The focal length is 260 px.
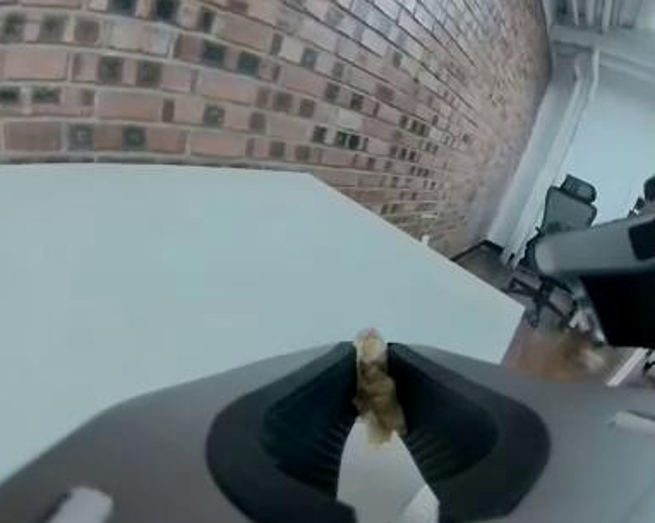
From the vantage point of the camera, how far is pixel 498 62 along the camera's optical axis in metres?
0.972

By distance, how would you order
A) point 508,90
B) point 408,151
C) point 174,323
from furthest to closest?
point 508,90 → point 408,151 → point 174,323

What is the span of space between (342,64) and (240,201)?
0.457 metres

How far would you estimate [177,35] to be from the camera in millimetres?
327

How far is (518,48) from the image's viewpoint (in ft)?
3.397

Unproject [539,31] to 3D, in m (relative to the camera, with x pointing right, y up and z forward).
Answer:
(1.625, 1.765, 1.102)

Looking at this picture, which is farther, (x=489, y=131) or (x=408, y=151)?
(x=489, y=131)

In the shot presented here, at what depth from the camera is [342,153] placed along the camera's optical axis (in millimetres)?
724

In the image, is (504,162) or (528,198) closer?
(504,162)

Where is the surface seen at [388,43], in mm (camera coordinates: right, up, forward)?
(160, 631, 573)

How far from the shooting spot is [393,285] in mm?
324

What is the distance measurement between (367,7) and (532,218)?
266.7 centimetres

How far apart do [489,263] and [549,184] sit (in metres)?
1.056

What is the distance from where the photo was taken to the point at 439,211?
1409 millimetres

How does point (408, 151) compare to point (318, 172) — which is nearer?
point (318, 172)

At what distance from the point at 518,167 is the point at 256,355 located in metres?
3.244

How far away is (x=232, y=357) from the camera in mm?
193

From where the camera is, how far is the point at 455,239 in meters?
1.883

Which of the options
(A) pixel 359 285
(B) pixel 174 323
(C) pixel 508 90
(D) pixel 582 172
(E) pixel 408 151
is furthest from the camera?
(D) pixel 582 172

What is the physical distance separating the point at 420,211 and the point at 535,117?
2.313 m

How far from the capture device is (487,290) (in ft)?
1.175

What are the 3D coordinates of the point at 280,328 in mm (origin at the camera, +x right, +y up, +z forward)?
(-41, -59, 229)

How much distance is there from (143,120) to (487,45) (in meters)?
1.453
